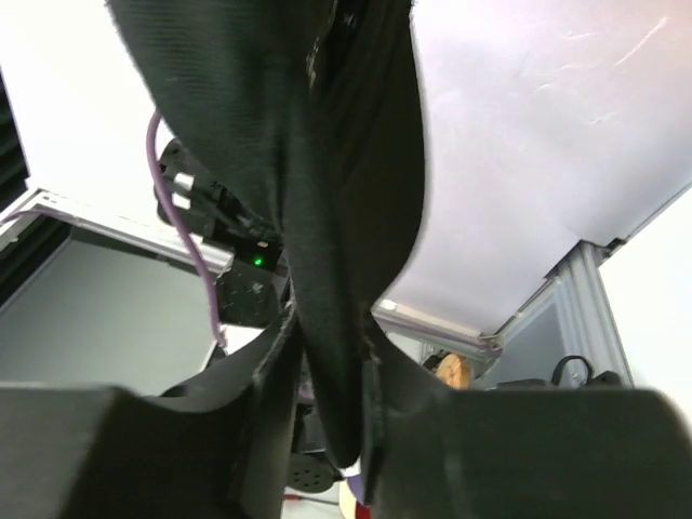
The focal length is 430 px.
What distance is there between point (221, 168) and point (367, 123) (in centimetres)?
4.3

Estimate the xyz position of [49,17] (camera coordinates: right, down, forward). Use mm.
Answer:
(-400, -334, 565)

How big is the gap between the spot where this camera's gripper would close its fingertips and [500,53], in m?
0.471

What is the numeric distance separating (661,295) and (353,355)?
0.532 m

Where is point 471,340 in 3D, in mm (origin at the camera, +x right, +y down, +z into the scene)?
(254, 150, 855)

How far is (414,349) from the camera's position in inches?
47.71

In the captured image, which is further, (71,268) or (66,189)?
(71,268)

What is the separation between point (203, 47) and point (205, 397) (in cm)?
6.7

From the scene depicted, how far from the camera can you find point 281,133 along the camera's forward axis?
9.4cm

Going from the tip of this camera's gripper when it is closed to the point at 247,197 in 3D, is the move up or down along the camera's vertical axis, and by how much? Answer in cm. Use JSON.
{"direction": "up", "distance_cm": 3.4}

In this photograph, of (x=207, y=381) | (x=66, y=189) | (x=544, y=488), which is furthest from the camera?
(x=66, y=189)

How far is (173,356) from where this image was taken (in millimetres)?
2755

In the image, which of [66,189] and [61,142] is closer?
[61,142]

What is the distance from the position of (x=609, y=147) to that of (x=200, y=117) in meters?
0.604

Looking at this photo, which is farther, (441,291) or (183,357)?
(183,357)

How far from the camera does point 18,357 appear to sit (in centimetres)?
256.5

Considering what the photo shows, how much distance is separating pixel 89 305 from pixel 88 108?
2.636 m

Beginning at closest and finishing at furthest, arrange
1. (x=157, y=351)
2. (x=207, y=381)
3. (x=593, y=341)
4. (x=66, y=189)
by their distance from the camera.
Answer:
(x=207, y=381) → (x=593, y=341) → (x=66, y=189) → (x=157, y=351)

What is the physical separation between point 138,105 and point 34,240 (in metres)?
2.911

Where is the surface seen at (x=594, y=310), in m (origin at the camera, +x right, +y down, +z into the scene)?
(0.354, 0.064, 0.599)

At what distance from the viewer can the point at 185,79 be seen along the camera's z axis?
8.9 cm

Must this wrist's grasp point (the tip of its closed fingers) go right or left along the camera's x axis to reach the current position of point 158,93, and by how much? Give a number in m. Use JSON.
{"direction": "left", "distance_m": 0.035}

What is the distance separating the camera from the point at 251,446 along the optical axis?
75 millimetres

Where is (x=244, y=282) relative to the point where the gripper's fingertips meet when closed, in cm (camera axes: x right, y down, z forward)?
(-7.9, -0.2, 20.8)

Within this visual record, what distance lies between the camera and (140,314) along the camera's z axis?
2.881m

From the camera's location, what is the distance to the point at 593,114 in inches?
20.60

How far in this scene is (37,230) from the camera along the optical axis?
2.881 metres
